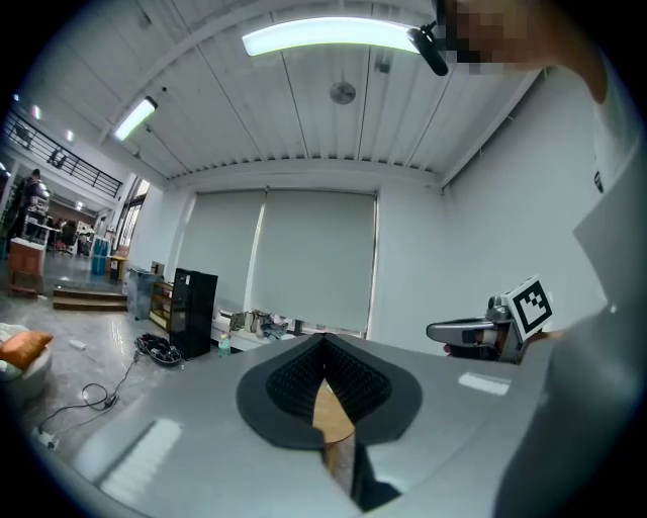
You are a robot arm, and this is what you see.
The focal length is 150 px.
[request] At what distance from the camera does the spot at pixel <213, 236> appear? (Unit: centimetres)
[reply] About 238.1 centimetres from the camera.
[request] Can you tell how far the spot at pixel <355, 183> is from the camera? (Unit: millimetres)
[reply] That's 2132 millimetres.
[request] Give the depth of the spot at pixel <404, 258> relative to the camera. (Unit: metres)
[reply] Roughly 1.769 metres from the viewpoint.
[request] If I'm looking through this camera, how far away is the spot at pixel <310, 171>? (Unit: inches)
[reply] 80.3 inches or so.
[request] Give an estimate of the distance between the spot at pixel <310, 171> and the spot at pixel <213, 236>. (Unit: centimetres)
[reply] 200.9 centimetres or so.
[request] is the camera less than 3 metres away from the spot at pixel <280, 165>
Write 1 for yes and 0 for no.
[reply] 1
